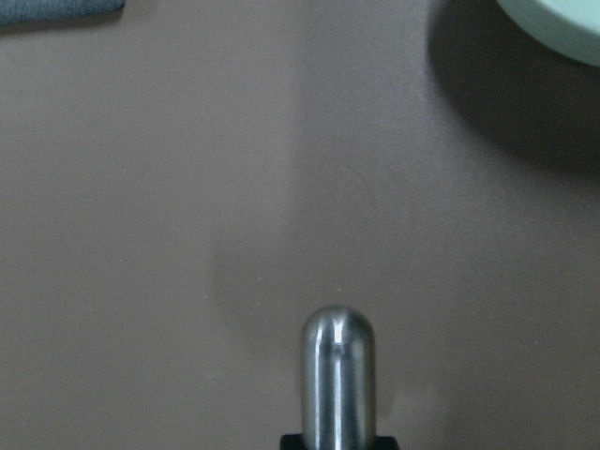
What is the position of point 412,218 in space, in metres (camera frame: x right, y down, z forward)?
(0.047, -0.002, 0.183)

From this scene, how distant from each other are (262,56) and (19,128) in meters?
0.142

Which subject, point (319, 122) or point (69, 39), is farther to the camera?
point (69, 39)

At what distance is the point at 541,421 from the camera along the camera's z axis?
0.545ft

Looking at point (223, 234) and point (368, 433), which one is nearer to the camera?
point (368, 433)

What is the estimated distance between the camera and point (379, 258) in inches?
7.27

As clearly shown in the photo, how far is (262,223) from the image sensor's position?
7.86 inches

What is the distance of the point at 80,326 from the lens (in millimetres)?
218

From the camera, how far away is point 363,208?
18.8 cm

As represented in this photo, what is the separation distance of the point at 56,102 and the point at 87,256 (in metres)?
0.085

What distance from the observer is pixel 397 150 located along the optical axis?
187 mm

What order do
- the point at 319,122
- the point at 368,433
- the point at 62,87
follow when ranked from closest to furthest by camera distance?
1. the point at 368,433
2. the point at 319,122
3. the point at 62,87

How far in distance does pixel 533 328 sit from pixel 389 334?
2.19 inches

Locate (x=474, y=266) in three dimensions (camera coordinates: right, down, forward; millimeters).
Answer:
(70, 17, 175)

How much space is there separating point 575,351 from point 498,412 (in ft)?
0.123

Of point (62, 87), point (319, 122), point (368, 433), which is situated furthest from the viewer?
point (62, 87)

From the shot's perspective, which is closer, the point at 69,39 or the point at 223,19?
the point at 223,19

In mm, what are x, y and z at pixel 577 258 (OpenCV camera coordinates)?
(107, 13, 168)

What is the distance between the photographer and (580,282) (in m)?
0.167

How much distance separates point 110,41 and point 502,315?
0.230m

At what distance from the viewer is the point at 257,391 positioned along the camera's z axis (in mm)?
195

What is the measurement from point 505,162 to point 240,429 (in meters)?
0.163

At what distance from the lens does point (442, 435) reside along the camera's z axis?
0.173m
